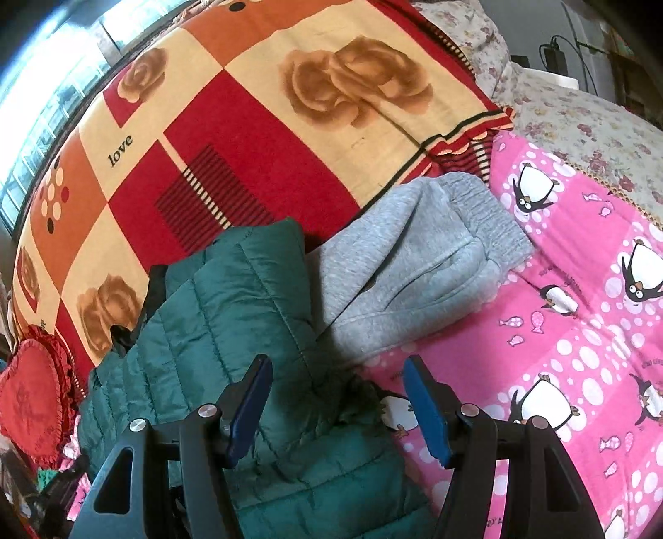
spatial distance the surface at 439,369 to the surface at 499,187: 0.198 m
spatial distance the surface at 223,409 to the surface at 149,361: 0.193 m
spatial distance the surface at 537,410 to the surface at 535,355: 0.045 m
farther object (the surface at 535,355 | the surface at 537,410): the surface at 535,355
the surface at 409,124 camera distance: 0.249 m
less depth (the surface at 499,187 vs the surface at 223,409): the surface at 223,409
